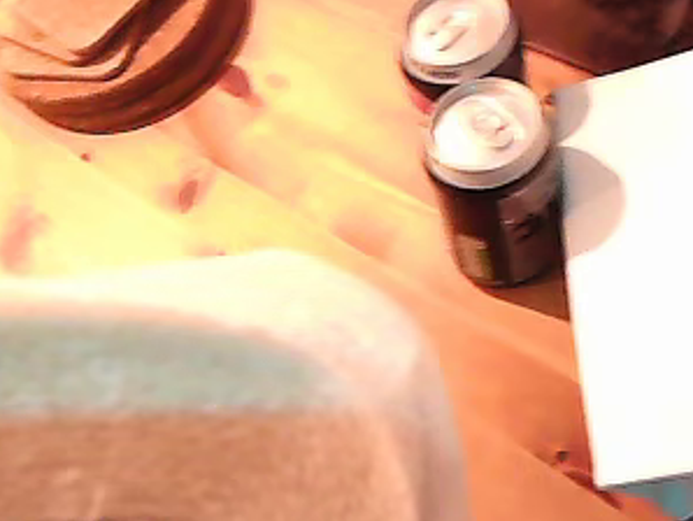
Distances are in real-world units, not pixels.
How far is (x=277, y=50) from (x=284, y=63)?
0.014 metres

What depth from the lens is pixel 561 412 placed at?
55.8cm

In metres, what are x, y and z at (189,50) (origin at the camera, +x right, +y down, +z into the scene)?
(-0.106, -0.140, 0.724)

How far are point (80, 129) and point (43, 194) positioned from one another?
0.054 metres

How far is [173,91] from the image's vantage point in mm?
728

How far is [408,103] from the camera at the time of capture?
685mm

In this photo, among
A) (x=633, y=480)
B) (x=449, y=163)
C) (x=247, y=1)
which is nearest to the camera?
(x=633, y=480)

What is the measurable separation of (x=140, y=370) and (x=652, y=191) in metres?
0.460

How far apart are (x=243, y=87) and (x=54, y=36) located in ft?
0.428

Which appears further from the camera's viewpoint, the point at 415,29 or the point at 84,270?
the point at 84,270

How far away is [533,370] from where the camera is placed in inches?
22.56

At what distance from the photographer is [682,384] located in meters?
0.476

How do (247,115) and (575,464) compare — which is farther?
(247,115)

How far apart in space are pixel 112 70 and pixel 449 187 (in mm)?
292

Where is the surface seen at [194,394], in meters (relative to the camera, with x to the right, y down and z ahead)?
(-0.016, 0.014, 0.106)

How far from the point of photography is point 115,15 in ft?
2.350

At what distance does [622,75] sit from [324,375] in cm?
50.0

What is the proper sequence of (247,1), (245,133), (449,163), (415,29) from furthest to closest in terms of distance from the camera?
(247,1) > (245,133) > (415,29) > (449,163)

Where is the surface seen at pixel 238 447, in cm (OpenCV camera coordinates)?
(-1.1, 1.9, 10.6)

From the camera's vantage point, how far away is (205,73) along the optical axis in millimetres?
735

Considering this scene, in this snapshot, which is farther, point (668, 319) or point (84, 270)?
point (84, 270)

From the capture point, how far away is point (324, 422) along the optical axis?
106 mm

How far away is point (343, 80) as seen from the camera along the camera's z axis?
708 millimetres
